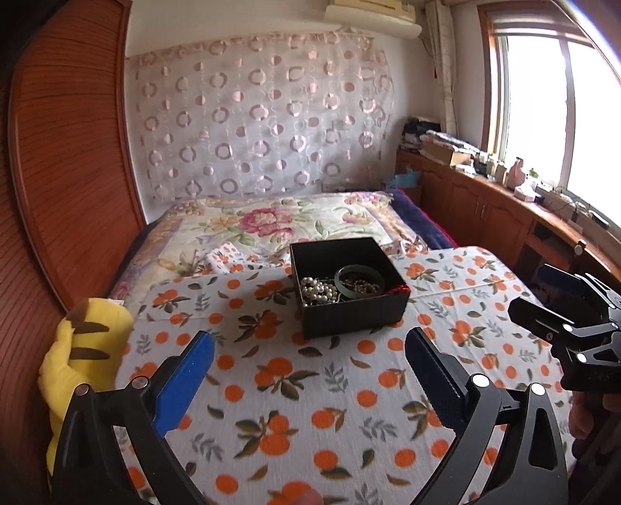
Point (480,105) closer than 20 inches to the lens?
No.
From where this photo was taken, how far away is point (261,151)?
About 1864 millimeters.
